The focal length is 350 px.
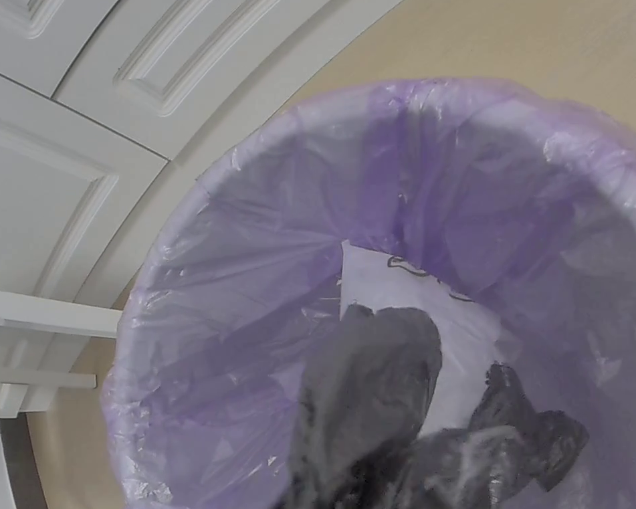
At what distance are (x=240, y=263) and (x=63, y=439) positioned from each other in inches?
34.82

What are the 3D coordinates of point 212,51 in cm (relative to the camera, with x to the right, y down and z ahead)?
(-13.1, -24.7, 38.9)

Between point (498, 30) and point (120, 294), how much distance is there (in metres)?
0.740

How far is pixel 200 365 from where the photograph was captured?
16.8 cm

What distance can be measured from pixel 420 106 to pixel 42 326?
0.364m

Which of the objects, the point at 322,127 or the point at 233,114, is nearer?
the point at 322,127

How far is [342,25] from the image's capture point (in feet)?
1.448

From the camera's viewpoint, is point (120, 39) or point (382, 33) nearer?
point (120, 39)

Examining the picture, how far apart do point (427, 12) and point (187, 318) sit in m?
0.496

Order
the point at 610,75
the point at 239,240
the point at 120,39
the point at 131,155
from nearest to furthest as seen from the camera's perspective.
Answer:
1. the point at 239,240
2. the point at 610,75
3. the point at 120,39
4. the point at 131,155

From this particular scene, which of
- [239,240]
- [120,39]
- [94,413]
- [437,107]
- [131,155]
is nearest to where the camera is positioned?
[437,107]

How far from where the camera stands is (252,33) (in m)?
0.393

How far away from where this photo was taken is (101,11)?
0.289m

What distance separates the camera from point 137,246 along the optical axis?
1.851 feet

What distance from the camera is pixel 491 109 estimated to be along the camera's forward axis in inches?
3.55

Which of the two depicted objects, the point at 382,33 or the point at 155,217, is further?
the point at 155,217

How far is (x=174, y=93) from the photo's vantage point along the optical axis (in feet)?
1.331

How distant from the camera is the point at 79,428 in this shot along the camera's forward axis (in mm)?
632

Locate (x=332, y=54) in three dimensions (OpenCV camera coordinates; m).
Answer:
(0.017, -0.293, 0.475)

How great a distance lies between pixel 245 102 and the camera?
1.553 feet

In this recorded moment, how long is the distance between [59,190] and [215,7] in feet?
0.985

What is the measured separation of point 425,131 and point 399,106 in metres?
0.012

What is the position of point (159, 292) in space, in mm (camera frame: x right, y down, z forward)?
(-74, 17, 155)
